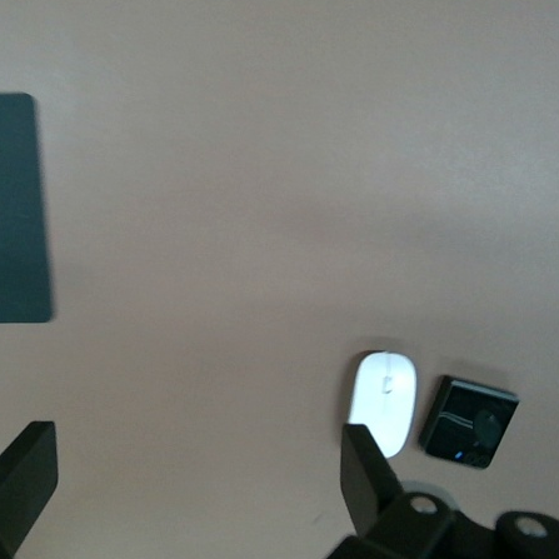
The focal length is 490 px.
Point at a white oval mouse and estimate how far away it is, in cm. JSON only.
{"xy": [384, 402], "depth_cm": 45.6}
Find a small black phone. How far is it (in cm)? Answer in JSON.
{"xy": [469, 420], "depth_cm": 47.8}
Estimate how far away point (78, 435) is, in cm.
48.6
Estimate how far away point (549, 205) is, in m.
0.445
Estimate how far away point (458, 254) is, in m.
0.453
